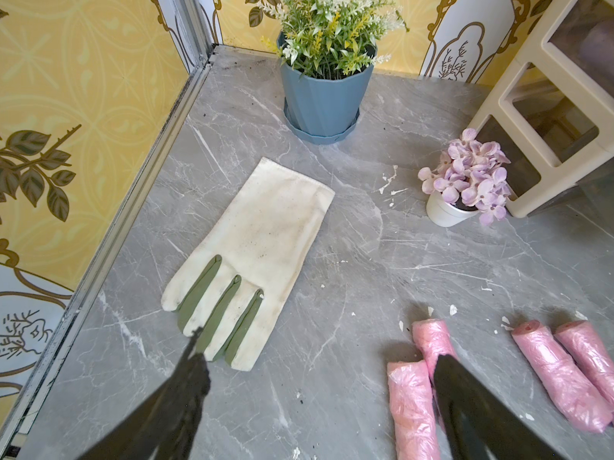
Input: depth check: the point at [276, 427] beyond the point at [525, 276]? Return a boolean.
Output: False
Input: depth check: the point at [112, 328] beyond the pink rolls seen at [412, 401]? Return a boolean.
Output: True
Input: depth check: the point at [555, 145] beyond the point at [453, 133]? Return a boolean.
Output: False
Input: depth check: the point at [297, 296] beyond the point at [267, 57]? Return a boolean.
Output: False
Input: how far the pink rolls seen at [412, 401] from the point at [112, 328]
Output: Approximately 13.5 inches
Input: I'd like to know the distance between the point at [525, 276] and the point at [297, 296].
Output: Approximately 12.2 inches
